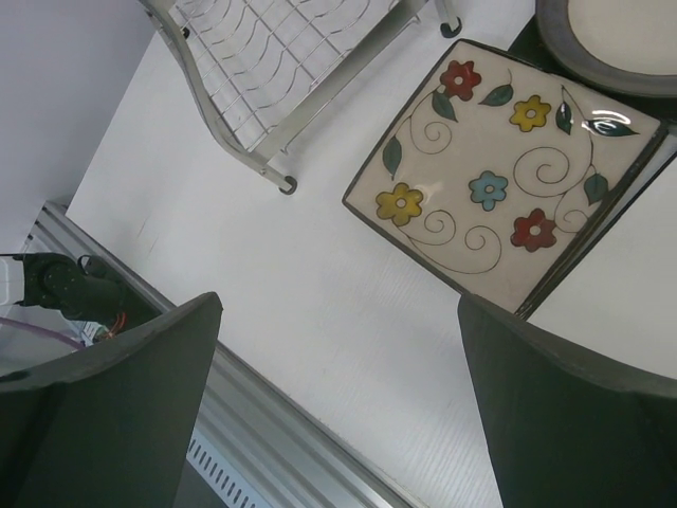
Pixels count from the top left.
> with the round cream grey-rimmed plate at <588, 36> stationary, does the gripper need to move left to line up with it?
No
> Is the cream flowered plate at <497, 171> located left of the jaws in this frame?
No
